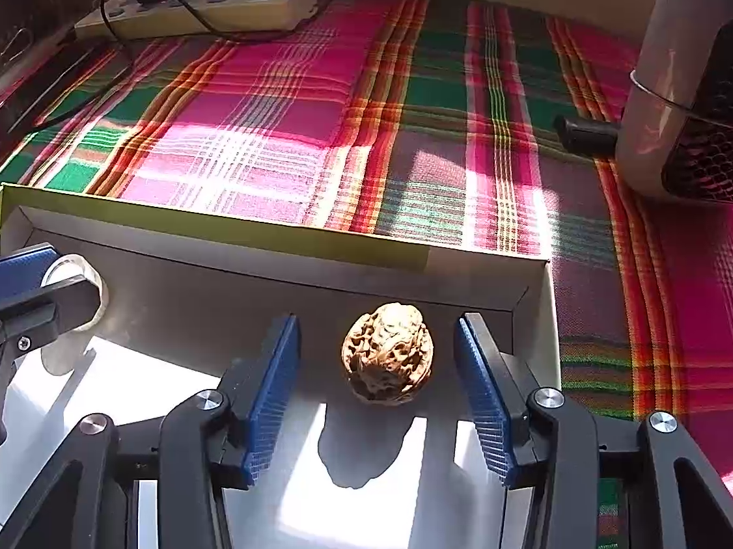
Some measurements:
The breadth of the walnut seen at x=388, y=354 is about 2.6 cm.
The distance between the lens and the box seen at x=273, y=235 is 12.7 cm.
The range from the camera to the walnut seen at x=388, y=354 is 10.3 cm.
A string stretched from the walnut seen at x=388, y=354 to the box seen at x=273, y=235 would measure 5.3 cm.
